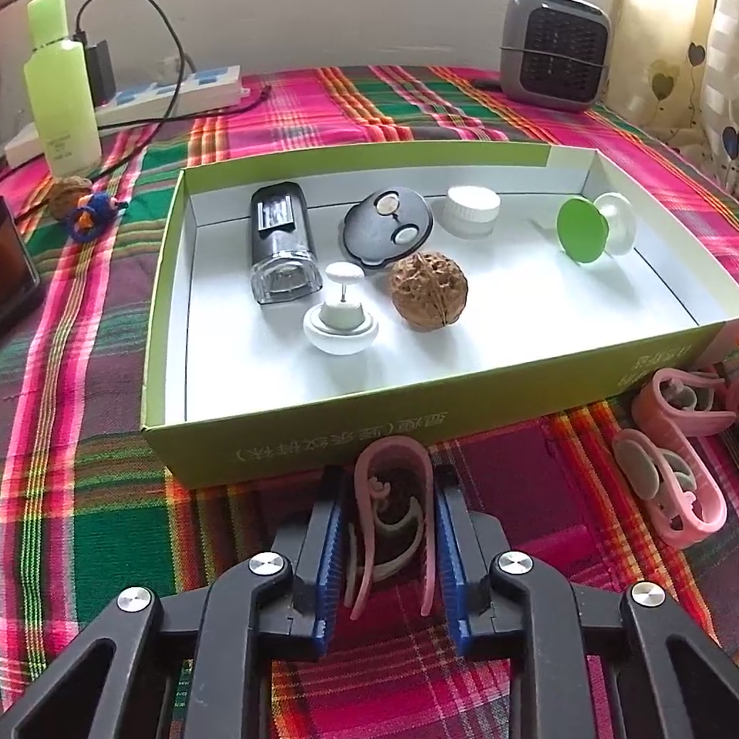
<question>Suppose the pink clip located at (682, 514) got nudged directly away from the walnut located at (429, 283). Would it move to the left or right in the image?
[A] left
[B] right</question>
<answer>B</answer>
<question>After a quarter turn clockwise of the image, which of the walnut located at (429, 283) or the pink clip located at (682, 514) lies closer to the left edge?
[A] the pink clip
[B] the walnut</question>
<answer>A</answer>
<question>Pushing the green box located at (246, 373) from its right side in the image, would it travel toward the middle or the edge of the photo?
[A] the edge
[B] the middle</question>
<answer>A</answer>
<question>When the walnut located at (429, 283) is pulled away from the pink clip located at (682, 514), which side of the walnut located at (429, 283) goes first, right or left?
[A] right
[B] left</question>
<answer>B</answer>
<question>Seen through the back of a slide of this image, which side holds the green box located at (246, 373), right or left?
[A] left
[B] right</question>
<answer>B</answer>
